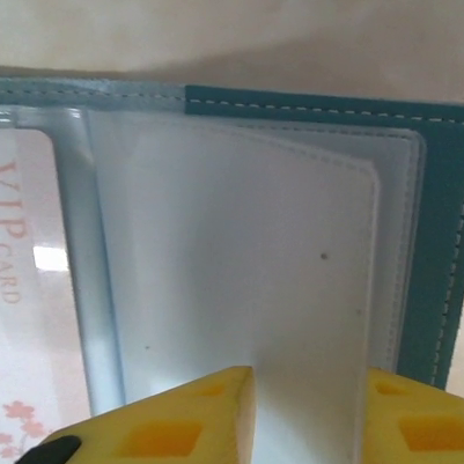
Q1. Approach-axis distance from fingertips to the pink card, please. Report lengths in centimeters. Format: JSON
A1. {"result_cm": 0.8}

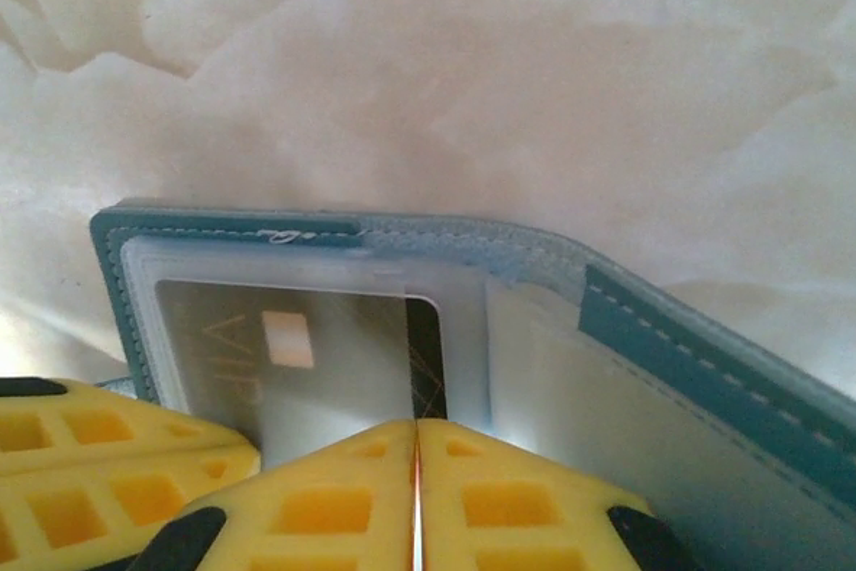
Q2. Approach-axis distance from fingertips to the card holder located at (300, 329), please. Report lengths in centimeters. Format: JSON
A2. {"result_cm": 1.2}

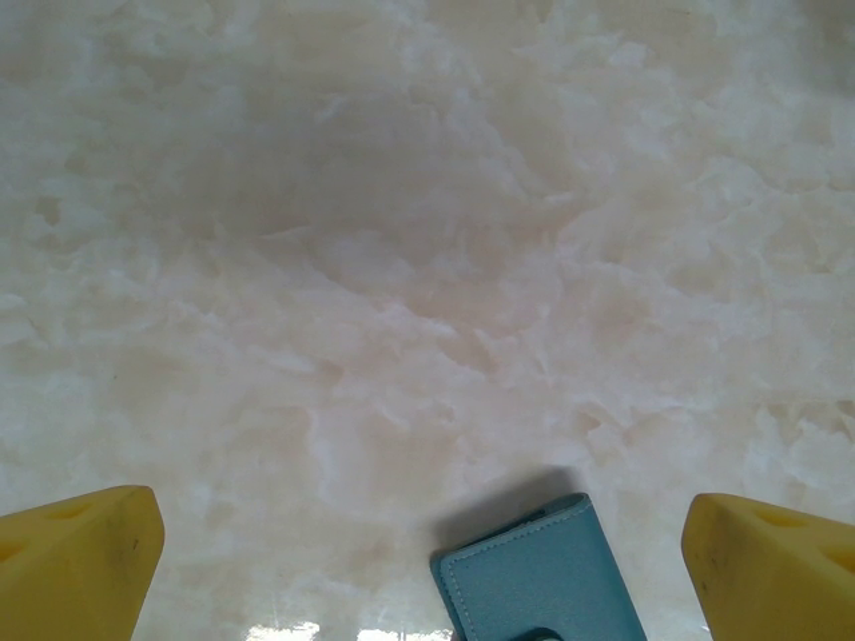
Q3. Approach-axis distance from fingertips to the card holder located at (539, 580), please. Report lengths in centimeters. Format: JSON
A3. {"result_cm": 8.0}

